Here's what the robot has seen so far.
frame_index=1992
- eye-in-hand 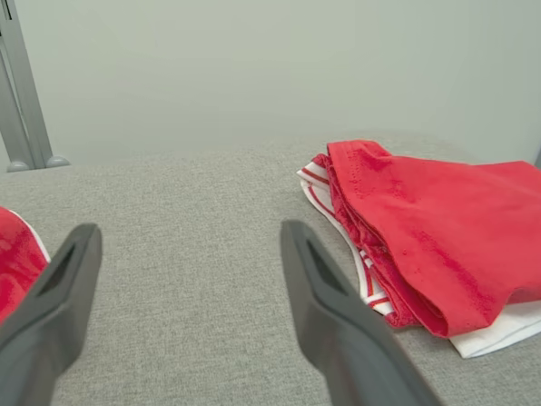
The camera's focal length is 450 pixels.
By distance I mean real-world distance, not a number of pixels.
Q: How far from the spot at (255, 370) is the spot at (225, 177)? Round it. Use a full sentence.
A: Going straight from the spot at (225, 177) to the spot at (255, 370) covers 21 centimetres.
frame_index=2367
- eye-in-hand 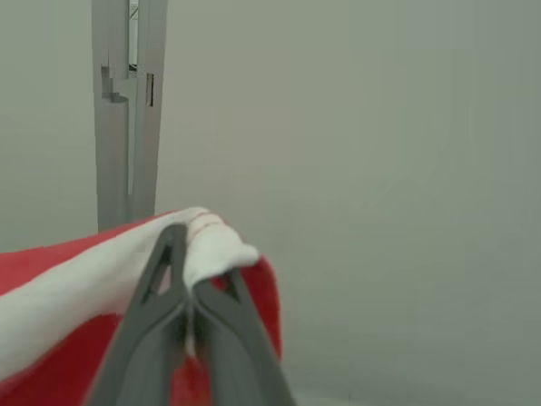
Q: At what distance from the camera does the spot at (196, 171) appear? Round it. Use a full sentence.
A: The picture puts the spot at (196, 171) at a depth of 51 centimetres.
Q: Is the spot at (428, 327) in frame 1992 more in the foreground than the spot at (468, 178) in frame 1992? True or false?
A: True
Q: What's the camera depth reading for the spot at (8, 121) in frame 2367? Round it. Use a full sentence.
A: The distance from the camera to the spot at (8, 121) in frame 2367 is 49 centimetres.
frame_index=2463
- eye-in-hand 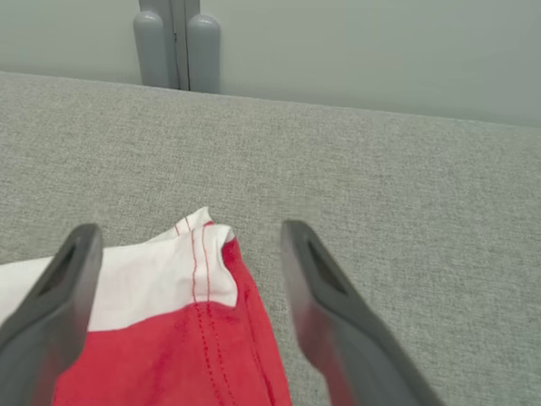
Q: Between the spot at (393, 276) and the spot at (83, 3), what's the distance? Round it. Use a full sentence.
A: Between the spot at (393, 276) and the spot at (83, 3), the distance is 50 centimetres.
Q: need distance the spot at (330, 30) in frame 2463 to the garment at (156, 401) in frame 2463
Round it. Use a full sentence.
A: The spot at (330, 30) in frame 2463 and the garment at (156, 401) in frame 2463 are 47 centimetres apart.
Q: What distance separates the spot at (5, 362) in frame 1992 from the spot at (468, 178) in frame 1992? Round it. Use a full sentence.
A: The direct distance between the spot at (5, 362) in frame 1992 and the spot at (468, 178) in frame 1992 works out to 38 centimetres.
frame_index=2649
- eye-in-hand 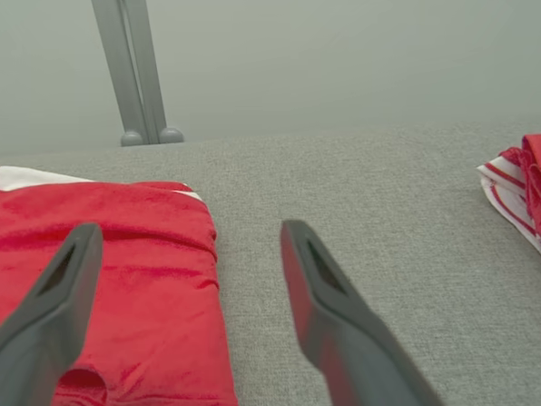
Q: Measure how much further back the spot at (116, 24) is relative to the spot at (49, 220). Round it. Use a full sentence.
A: The difference in camera distance, the spot at (116, 24) minus the spot at (49, 220), is 39 centimetres.
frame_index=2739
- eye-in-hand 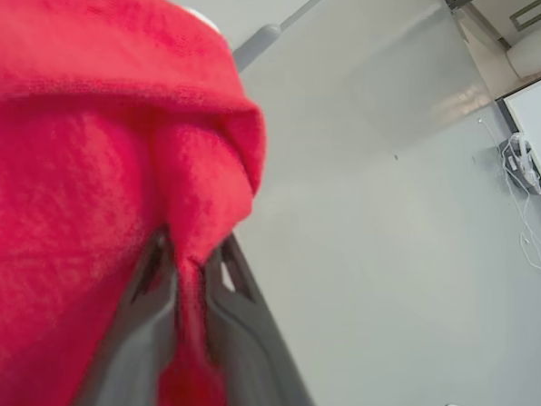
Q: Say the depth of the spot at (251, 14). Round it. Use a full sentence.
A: Measured from the camera, the spot at (251, 14) is 75 centimetres away.
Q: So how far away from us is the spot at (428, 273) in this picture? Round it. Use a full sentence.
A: From the viewpoint of this photo, the spot at (428, 273) is 158 centimetres away.
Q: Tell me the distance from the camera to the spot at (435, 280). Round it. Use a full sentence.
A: In camera coordinates, the spot at (435, 280) has a depth of 160 centimetres.
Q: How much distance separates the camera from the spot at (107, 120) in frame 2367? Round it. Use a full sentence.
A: From where the picture was taken, the spot at (107, 120) in frame 2367 is about 48 centimetres away.
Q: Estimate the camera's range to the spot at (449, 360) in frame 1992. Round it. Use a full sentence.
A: The range from the camera to the spot at (449, 360) in frame 1992 is 27 centimetres.
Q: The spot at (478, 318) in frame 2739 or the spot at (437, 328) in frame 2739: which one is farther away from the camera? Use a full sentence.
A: When the spot at (478, 318) in frame 2739 and the spot at (437, 328) in frame 2739 are compared by camera distance, the farther is the spot at (478, 318) in frame 2739.
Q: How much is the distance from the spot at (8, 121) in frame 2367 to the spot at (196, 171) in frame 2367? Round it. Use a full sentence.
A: distance from the spot at (8, 121) in frame 2367 to the spot at (196, 171) in frame 2367 is roughly 24 centimetres
